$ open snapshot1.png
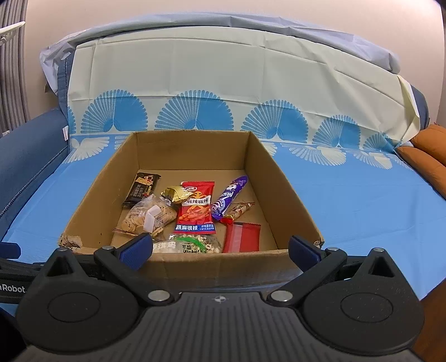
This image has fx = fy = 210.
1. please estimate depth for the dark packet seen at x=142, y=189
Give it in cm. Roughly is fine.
38
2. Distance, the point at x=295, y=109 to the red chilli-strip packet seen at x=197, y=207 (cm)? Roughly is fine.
58
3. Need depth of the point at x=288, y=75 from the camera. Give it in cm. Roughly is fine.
65
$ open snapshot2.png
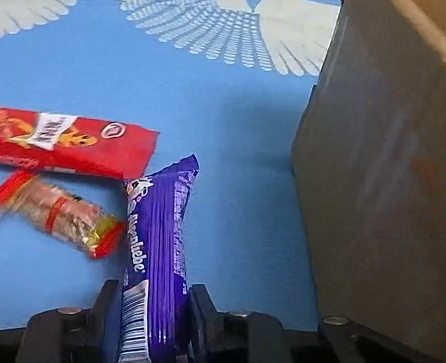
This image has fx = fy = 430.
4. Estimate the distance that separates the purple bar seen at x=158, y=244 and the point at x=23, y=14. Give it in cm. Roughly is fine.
33
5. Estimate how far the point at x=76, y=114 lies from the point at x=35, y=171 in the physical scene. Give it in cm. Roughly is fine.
6
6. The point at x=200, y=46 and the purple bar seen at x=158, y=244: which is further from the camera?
point at x=200, y=46
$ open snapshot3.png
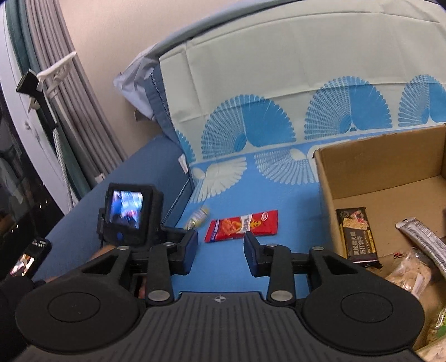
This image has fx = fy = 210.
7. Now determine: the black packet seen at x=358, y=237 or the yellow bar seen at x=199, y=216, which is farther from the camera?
yellow bar
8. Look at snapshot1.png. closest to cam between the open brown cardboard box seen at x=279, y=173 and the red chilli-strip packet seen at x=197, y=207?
open brown cardboard box
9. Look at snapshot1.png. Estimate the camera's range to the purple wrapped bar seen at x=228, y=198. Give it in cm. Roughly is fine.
37
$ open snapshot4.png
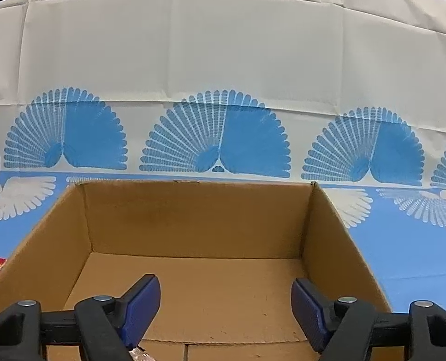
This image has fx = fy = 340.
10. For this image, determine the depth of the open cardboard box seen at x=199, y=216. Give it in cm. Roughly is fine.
39
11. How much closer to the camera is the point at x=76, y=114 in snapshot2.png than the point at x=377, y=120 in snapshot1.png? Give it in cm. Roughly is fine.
48
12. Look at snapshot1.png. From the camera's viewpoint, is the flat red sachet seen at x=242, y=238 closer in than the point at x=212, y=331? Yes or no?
No
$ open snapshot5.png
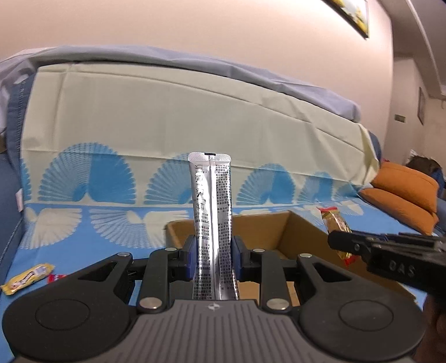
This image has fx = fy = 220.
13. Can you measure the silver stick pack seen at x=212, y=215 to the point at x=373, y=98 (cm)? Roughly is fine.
184
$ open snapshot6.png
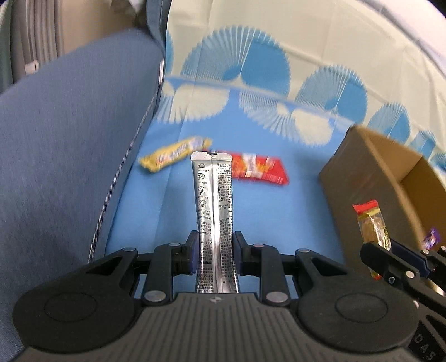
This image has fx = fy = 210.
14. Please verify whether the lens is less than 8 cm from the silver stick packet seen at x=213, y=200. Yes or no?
No
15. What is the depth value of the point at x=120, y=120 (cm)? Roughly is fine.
23
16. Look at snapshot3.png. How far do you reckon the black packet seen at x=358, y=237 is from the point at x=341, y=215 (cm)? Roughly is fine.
5
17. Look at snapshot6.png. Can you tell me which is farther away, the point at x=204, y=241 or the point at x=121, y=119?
point at x=121, y=119
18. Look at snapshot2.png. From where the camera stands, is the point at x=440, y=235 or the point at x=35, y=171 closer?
point at x=440, y=235
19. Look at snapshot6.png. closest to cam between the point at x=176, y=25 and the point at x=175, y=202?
point at x=175, y=202
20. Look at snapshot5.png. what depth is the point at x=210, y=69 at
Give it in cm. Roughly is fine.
62
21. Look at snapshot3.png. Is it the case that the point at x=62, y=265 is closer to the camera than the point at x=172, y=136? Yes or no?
Yes
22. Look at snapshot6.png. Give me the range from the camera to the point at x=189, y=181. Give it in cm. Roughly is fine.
30
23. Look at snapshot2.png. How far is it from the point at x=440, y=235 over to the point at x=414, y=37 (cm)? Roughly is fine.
7
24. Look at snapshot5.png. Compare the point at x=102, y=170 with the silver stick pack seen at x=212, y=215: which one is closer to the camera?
silver stick pack seen at x=212, y=215
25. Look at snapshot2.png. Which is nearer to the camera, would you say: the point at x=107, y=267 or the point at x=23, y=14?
point at x=107, y=267
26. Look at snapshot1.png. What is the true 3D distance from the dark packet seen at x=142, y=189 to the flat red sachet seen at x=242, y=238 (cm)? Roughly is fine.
22
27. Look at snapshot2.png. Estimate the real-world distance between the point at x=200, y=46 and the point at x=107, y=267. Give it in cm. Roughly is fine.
23
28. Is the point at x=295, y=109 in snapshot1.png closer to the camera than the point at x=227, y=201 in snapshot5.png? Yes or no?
No
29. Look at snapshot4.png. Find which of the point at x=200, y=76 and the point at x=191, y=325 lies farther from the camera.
point at x=200, y=76
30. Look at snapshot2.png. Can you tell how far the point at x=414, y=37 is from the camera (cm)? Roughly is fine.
13
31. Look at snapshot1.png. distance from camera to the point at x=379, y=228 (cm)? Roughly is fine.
37
